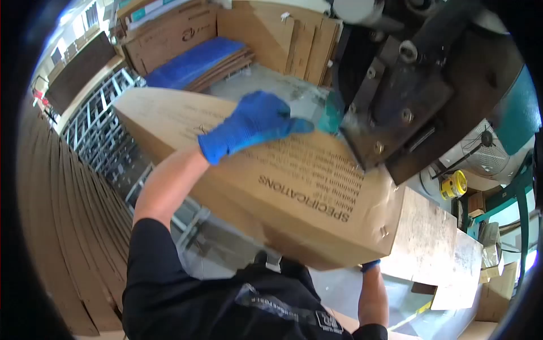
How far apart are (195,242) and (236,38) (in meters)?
2.393

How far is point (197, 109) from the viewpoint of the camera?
0.323 meters

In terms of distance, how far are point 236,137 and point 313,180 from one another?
12.6 centimetres

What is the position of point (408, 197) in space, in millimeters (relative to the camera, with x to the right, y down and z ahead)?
(1192, 246, 1298)

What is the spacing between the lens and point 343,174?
0.245m

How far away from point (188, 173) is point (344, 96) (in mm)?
260

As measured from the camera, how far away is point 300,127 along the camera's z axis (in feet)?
0.820

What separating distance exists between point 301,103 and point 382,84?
201.8 cm

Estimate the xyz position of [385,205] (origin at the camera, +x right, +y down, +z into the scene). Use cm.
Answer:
(15.7, 5.2, 22.4)

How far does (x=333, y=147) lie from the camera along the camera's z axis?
0.257 m

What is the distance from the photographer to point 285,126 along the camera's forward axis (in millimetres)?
247

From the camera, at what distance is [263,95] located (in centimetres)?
24.2

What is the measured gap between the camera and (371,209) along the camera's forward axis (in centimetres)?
22.3

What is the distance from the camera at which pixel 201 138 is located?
9.03 inches

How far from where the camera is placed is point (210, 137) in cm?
23.2

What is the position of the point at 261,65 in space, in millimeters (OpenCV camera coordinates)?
(-273, -1461, 2077)
